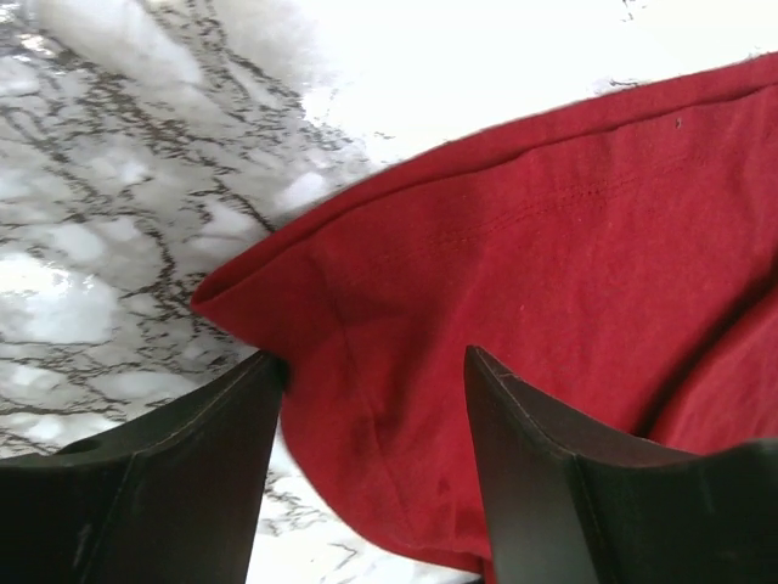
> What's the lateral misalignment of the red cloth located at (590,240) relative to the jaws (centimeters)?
Around 8.3 centimeters to the right.
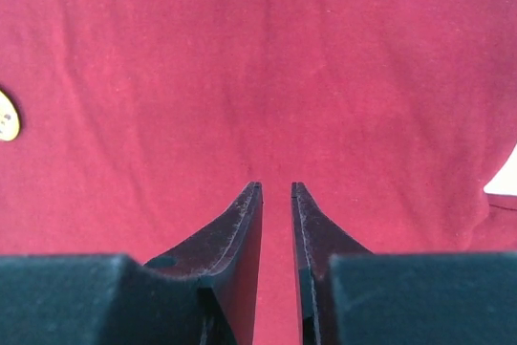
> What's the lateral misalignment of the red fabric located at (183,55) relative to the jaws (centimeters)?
Around 5.8 centimeters to the left.
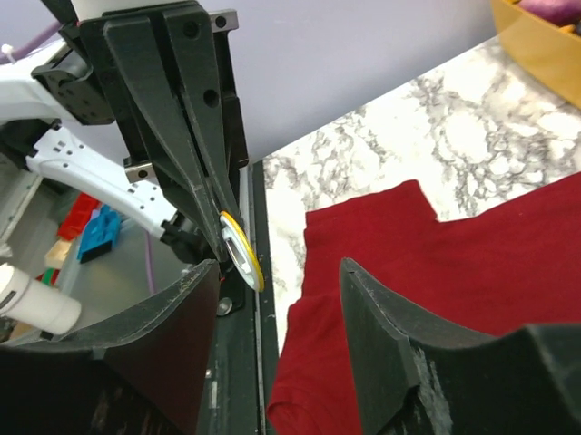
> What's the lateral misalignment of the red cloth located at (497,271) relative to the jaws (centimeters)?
Around 23.6 centimeters to the right.
